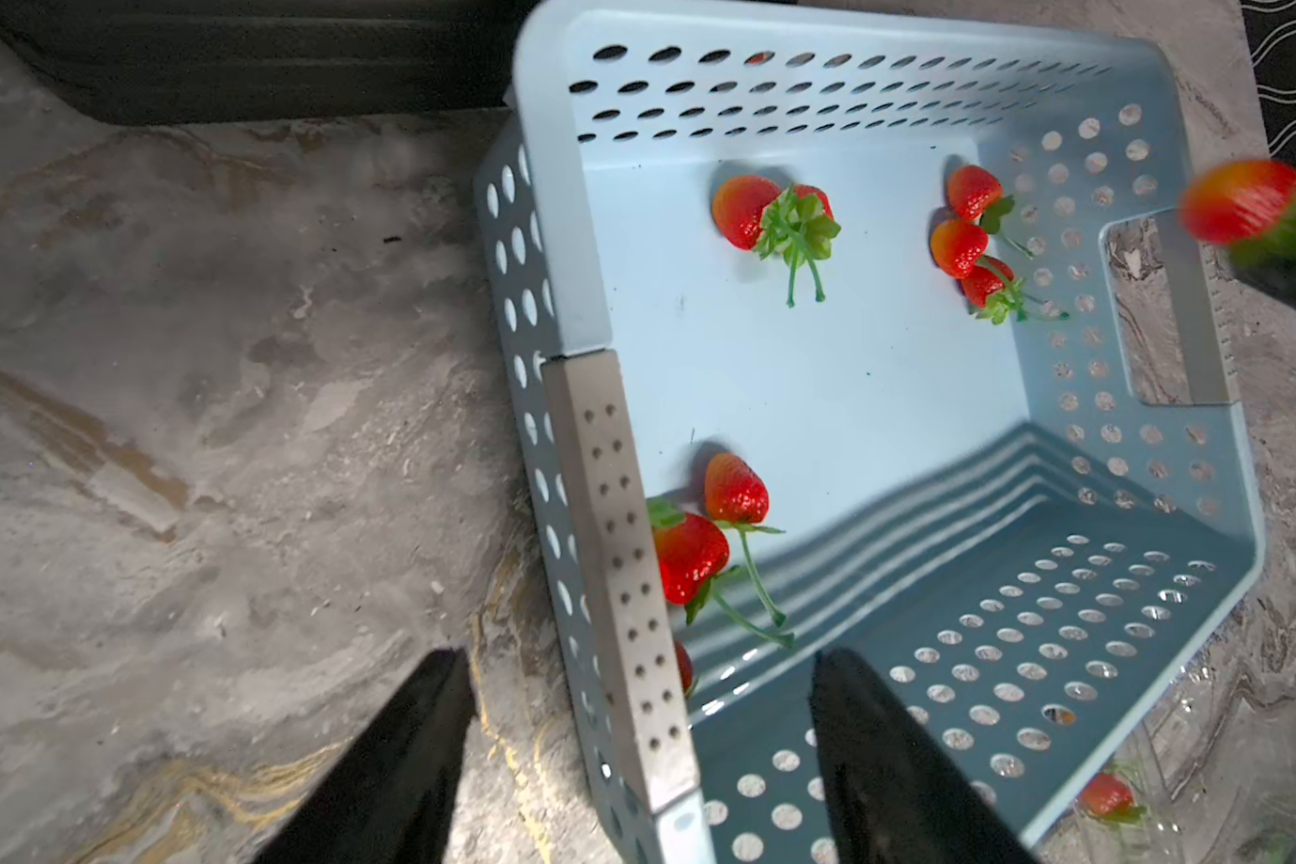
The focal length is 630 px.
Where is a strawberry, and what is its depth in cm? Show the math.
Position in the image: (746, 195)
Opposite edges: (726, 238), (757, 176)
Size in the image = √((757 - 726)² + (238 - 176)²) = 69 px
True size ≈ 2.4 cm
Distance = focal length × true size / size in the image = 630 × 2.4 / 69 = 21.9 cm
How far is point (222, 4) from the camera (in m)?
0.11
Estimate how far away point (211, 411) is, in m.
0.15
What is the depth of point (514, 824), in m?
0.18
